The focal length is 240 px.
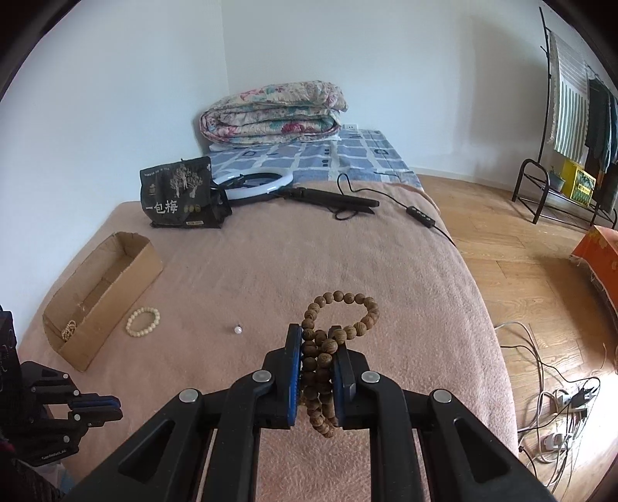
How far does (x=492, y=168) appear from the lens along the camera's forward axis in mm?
1348

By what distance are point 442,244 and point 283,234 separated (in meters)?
0.29

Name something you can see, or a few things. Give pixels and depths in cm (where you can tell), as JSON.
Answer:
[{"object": "cardboard box", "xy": [116, 286], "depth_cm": 27.2}, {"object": "loose pearl", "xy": [238, 329], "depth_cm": 27.5}, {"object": "wooden bead strand", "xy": [336, 321]}, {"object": "cream bead bracelet", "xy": [143, 321]}, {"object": "pink blanket", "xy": [240, 270], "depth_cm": 36.2}]

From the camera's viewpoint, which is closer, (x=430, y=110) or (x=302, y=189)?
(x=302, y=189)

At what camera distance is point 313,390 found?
95mm

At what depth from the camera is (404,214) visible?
0.47 m

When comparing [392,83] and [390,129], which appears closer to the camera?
[392,83]

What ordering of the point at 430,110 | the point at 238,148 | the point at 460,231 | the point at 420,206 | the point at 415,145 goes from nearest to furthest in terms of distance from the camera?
the point at 420,206, the point at 460,231, the point at 238,148, the point at 430,110, the point at 415,145

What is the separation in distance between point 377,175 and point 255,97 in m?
0.74

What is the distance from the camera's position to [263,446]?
177mm

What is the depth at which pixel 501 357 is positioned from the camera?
22.3 cm

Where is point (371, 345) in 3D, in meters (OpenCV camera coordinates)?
(0.069, 0.087, 0.255)

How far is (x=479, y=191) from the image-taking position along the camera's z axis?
1.35 m

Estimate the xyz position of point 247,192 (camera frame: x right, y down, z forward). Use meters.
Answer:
(-0.146, -0.175, 0.516)

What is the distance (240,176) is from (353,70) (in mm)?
1186

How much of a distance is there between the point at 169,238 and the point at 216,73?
1336 mm

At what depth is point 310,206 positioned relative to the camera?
0.50 meters

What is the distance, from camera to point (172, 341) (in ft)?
0.87
